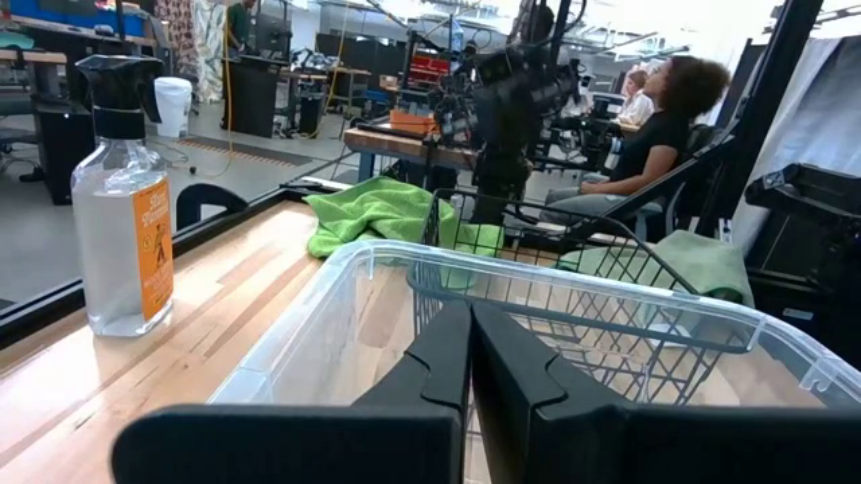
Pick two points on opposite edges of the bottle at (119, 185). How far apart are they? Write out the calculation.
Real span ≈ 22.8 cm
Edges: (114, 56), (126, 336)
Span in the image = √((126 − 114)² + (336 − 56)²) = 280 px
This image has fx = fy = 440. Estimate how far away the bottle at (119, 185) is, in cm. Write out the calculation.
Depth = focal length × real span / span in the image = 440 × 22.8 / 280 = 35.8 cm
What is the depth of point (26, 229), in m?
2.38
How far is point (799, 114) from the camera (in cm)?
318.0
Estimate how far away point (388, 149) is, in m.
1.82
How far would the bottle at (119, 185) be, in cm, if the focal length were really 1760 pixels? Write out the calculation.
Depth = focal length × real span / span in the image = 1760 × 22.8 / 280 = 143.3 cm
